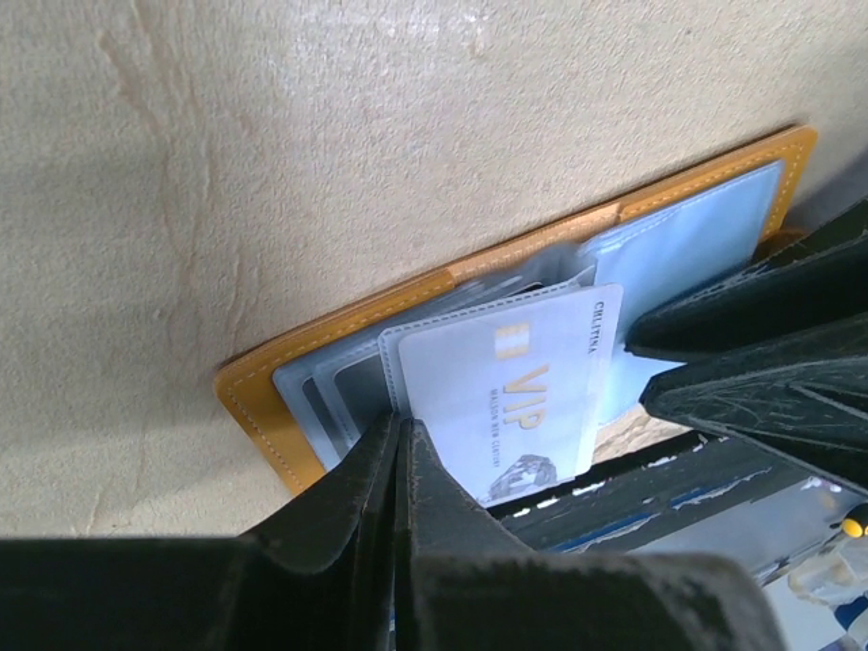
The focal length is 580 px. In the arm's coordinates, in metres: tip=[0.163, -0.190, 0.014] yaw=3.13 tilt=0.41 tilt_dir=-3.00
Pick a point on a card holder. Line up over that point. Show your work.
Card holder: at (243, 385)
Going straight down, the gripper lands at: (384, 394)
Gap right in the picture ≈ -0.033 m
Gap up in the picture ≈ 0.023 m
Picture right, in the arm's axes = (cos(yaw), sin(yaw)) = (cos(3.13), sin(3.13)) = (-1.000, 0.012)
Picture up, in the arm's axes = (-sin(yaw), cos(yaw)) = (-0.012, -1.000)
Move = gap right × picture right + gap up × picture up = -0.033 × (-1.000, 0.012) + 0.023 × (-0.012, -1.000) = (0.033, -0.023) m
New position = tip + move = (0.163, -0.190) + (0.033, -0.023) = (0.196, -0.213) m
Distance to move = √(0.033² + (-0.023)²) = 0.040 m
Lined up before the move (within 0.02 m)? 0.040 ≥ 0.02, so no
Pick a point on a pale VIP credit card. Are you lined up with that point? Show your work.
Pale VIP credit card: at (503, 369)
Going straight down, the gripper lands at: (384, 394)
Gap right in the picture ≈ 0.029 m
Gap up in the picture ≈ 0.009 m
Picture right, in the arm's axes = (cos(yaw), sin(yaw)) = (cos(3.13), sin(3.13)) = (-1.000, 0.012)
Picture up, in the arm's axes = (-sin(yaw), cos(yaw)) = (-0.012, -1.000)
Move = gap right × picture right + gap up × picture up = 0.029 × (-1.000, 0.012) + 0.009 × (-0.012, -1.000) = (-0.029, -0.009) m
New position = tip + move = (0.163, -0.190) + (-0.029, -0.009) = (0.134, -0.199) m
Distance to move = √((-0.029)² + (-0.009)²) = 0.030 m
Lined up (within 0.02 m)? 0.030 ≥ 0.02, so no
